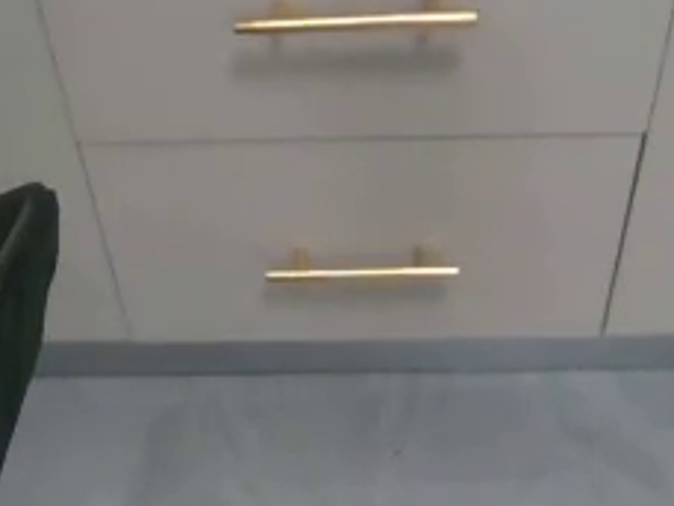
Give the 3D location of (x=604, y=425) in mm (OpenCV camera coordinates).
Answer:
(220, 140, 785)

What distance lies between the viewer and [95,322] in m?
0.79

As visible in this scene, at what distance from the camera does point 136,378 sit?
834 mm

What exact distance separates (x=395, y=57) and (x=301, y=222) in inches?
6.20

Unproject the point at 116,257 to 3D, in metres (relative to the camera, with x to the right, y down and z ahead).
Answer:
(-0.167, 0.003, 0.734)

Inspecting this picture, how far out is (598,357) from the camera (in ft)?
2.73

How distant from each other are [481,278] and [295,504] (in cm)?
22.9

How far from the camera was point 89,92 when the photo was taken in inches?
24.51

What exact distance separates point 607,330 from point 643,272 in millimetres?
74

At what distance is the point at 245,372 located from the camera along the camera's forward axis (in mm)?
826

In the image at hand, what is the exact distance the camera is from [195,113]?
2.083 feet

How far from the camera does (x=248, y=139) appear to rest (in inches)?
25.56

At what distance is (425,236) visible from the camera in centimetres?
71.5

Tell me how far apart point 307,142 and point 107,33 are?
0.487 feet

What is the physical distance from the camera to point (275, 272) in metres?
0.74

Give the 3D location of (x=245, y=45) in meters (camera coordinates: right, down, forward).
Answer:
(-0.056, -0.130, 0.597)

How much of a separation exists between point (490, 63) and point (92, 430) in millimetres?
449

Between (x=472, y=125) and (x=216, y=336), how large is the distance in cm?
29.5
